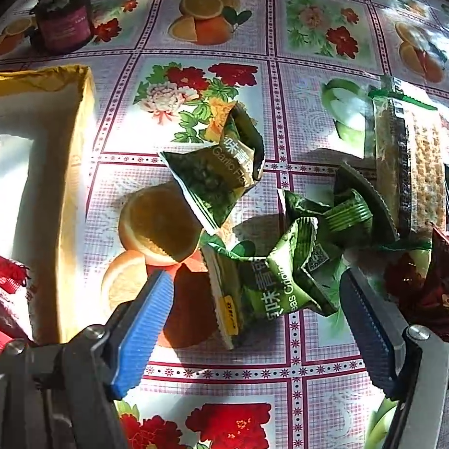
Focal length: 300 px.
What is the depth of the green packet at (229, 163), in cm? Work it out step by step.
Real size ≈ 5.1 cm
Edges: (183, 195), (263, 142)
Size in the image = √((263 − 183)² + (195 − 142)²) = 96 px
Distance from the camera = focal length × real size ÷ size in the image = 300 × 5.1 ÷ 96 = 15.9 cm
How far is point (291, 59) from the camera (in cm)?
24.6
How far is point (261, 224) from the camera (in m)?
0.165
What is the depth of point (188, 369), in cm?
12.1
